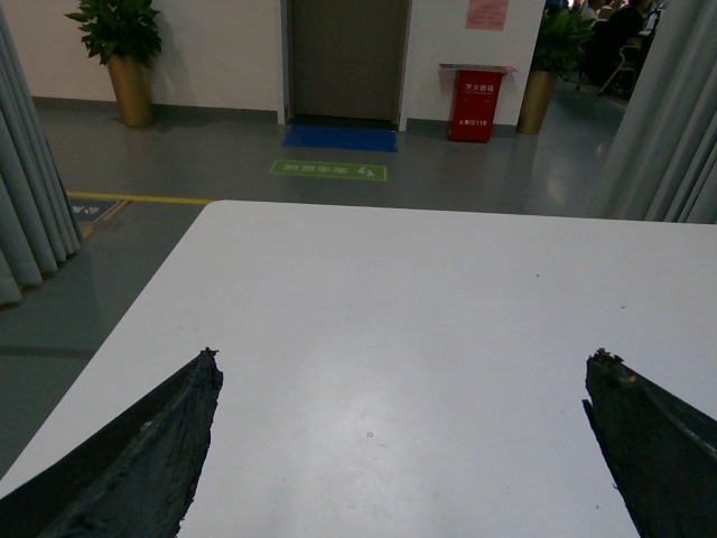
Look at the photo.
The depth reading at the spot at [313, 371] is 0.400 m.
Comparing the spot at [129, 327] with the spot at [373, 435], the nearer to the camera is the spot at [373, 435].
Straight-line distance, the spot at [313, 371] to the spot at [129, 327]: 0.197 m.
